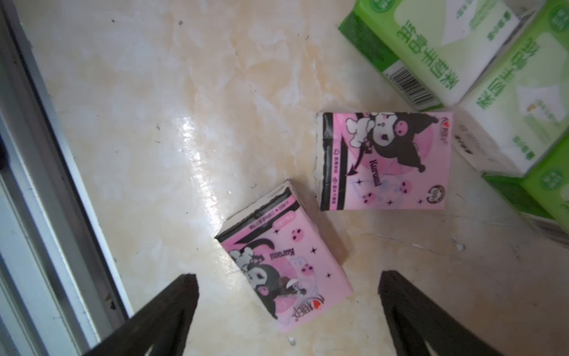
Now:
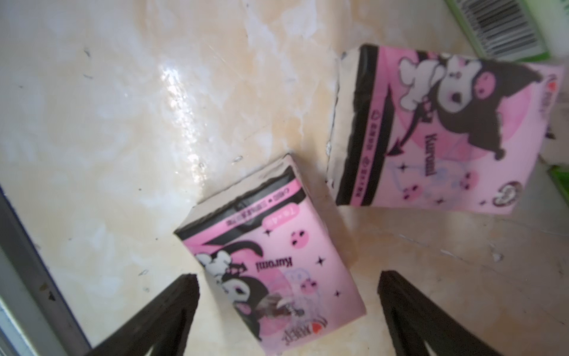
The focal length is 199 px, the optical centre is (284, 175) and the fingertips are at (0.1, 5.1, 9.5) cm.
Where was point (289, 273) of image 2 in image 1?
[292, 260]
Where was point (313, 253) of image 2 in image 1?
[308, 244]
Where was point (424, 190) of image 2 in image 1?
[377, 196]
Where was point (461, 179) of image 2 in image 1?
[400, 187]
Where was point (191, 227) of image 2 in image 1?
[226, 233]
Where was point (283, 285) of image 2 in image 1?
[289, 270]
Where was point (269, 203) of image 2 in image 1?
[276, 212]
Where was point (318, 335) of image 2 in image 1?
[318, 311]
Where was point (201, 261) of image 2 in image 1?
[233, 256]
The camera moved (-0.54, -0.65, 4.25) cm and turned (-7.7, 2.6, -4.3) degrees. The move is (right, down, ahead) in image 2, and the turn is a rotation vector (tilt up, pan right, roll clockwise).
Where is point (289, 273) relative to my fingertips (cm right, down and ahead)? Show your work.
Match in image 1: (292, 260)
Lens distortion: small
Corrected for the turn = (292, 260) rotated by (7.7, -2.6, 4.3) degrees = (278, 230)
Disparity in y = 230 − 273 = -43 px
Pixels from centre = 230 − 175 = 55 px
Depth = (focal length × move down − pixels from centre × move ahead) / disparity = (199 × (-0.65) − 55 × 4.25) / (-43) = (-129.35 − 233.75) / (-43) = -363.1 / (-43) = 8.4 cm
Right of the camera ≈ 0.2 cm
Down from the camera ≈ 3.9 cm
Offset = (right, down, depth) − fingertips = (0.2, 3.9, 8.4) − (0.1, 5.1, 9.5) = (0.1, -1.2, -1.1) cm
Is that point where the fingertips would close? maybe
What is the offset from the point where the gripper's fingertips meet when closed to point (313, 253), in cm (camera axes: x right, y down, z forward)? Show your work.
Match in image 1: (308, 244)
Lens distortion: small
Corrected for the turn = (308, 244) rotated by (7.7, -2.6, 4.3) degrees = (294, 216)
Disparity in y = 216 − 253 = -37 px
Pixels from centre = 216 − 175 = 41 px
Depth = (focal length × move down − pixels from centre × move ahead) / disparity = (199 × (-0.65) − 41 × 4.25) / (-37) = (-129.35 − 174.25) / (-37) = -303.6 / (-37) = 8.2 cm
Right of the camera ≈ 1.2 cm
Down from the camera ≈ 3.0 cm
Offset = (right, down, depth) − fingertips = (1.2, 3.0, 8.2) − (0.1, 5.1, 9.5) = (1.1, -2.1, -1.3) cm
Is that point where the fingertips would close? no
